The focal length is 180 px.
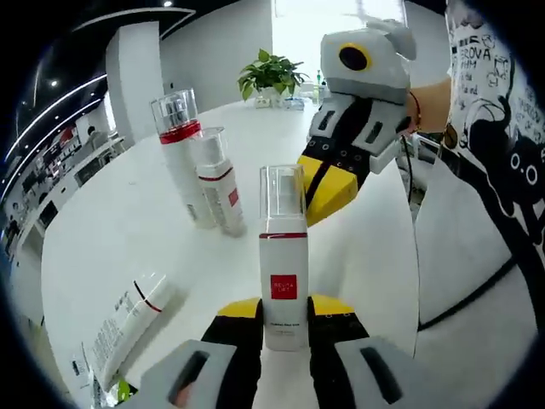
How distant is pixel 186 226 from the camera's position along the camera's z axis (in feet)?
0.735

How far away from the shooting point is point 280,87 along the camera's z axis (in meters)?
0.802

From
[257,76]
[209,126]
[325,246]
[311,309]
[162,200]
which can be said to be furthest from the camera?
[257,76]

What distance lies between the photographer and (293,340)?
98mm

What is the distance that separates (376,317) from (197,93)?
3.150 m

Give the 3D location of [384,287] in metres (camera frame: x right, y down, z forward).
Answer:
(0.104, 0.072, 0.149)

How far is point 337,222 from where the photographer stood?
0.219m

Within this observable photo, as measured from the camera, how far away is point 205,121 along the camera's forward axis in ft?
2.489

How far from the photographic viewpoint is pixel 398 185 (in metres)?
0.279

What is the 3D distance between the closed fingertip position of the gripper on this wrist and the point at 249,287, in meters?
0.049

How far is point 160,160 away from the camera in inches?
16.76

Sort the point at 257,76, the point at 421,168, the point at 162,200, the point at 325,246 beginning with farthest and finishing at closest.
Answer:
1. the point at 421,168
2. the point at 257,76
3. the point at 162,200
4. the point at 325,246

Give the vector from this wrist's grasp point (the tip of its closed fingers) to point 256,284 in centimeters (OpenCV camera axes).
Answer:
(-2.0, 1.6, 3.9)

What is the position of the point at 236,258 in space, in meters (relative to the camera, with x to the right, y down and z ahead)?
(-0.048, 0.046, 0.186)

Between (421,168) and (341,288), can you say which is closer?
(341,288)

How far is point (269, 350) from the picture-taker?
116 millimetres

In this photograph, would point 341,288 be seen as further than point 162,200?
No

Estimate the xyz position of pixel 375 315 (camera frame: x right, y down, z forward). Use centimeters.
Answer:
(8.7, 9.1, 12.9)

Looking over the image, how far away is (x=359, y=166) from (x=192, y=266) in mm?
189

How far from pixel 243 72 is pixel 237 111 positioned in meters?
0.290

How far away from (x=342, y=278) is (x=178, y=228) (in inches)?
8.50

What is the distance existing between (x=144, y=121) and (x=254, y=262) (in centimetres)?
266.9

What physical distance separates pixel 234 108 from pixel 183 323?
116.1 cm

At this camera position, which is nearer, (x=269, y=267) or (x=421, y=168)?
(x=269, y=267)

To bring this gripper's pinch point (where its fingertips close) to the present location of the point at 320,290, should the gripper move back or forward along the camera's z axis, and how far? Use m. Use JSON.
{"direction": "forward", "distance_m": 0.031}

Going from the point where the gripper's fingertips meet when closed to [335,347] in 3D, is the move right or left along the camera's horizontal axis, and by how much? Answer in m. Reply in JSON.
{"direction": "right", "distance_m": 0.024}

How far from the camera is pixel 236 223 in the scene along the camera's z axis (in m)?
0.193
